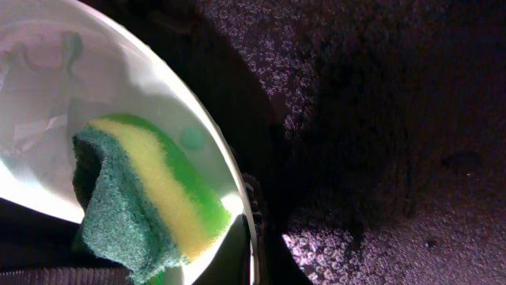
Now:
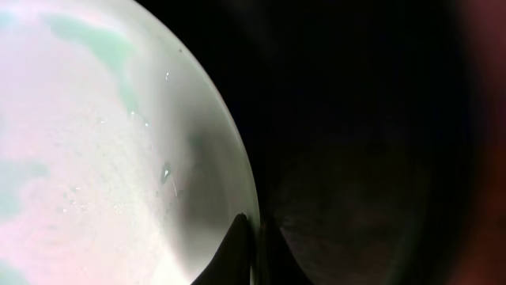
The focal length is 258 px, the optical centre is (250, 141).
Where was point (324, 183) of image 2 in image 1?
[344, 196]
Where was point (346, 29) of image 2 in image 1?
out of view
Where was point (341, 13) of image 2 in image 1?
out of view
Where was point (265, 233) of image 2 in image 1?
on the gripper
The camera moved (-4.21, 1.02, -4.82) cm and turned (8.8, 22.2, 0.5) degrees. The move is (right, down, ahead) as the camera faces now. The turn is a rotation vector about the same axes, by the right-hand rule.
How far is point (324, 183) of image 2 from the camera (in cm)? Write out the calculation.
Match in image 1: (344, 196)
Lens distortion: small
With the camera's turn undone = (344, 196) rotated by (-8.8, -22.2, -0.5) degrees = (242, 234)
Shift in x = 242 - 324 = -82 px
Pixels from centre = 242 - 250 = -8 px
Depth = (focal length · move right - pixels from centre · move ahead) / shift = (258 · (-4.21) - (-8) · (-4.82)) / (-82) = (-1086.18 - 38.56) / (-82) = -1124.74 / (-82) = 13.7 cm
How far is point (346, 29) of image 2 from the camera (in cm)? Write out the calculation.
Match in image 1: out of view, so can't triangulate
Depth by eye ≈ 13.0 cm
